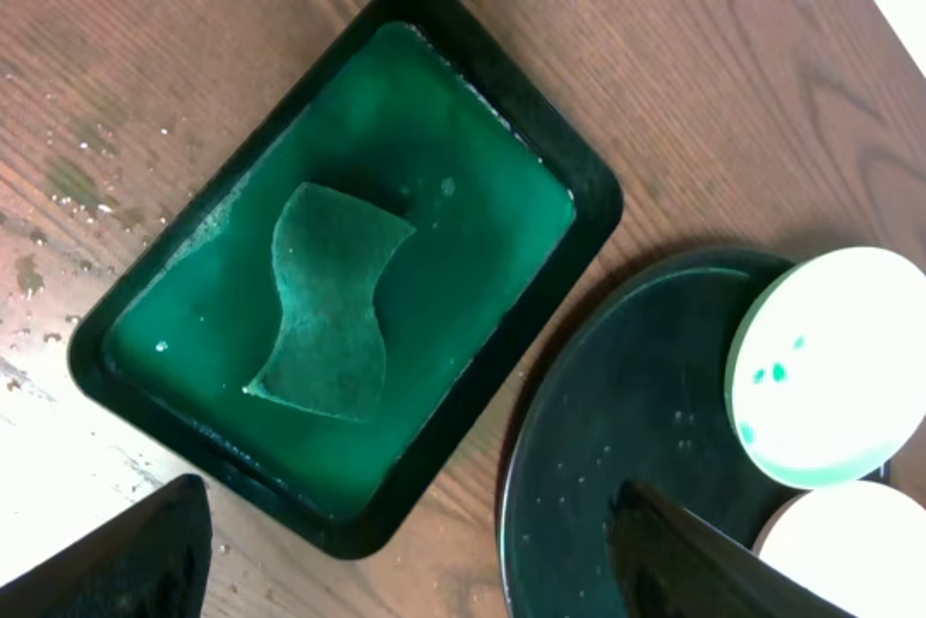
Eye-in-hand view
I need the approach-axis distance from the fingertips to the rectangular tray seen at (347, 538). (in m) 0.159 m more.
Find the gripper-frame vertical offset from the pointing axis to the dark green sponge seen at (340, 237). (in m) Move 0.023 m down.
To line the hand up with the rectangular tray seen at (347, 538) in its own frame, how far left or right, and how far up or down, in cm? You'd move 3.6 cm to the left and 18.6 cm down.
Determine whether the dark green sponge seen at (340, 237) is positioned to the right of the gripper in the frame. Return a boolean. false
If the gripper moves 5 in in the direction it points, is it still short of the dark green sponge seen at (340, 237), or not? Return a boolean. true
